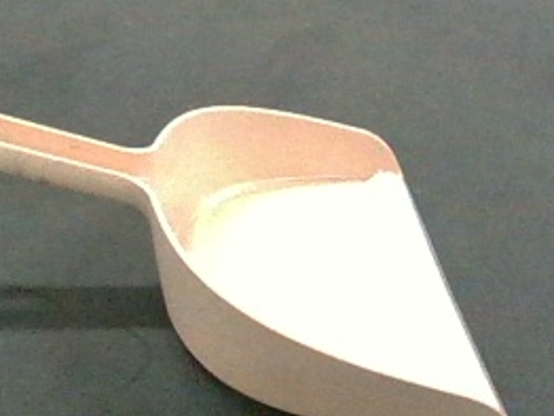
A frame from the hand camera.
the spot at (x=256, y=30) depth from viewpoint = 84 centimeters.
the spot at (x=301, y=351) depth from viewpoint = 36 centimeters.
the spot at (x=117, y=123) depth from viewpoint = 62 centimeters.
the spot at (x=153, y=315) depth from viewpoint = 44 centimeters.
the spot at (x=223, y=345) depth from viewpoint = 38 centimeters.
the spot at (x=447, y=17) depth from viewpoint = 89 centimeters.
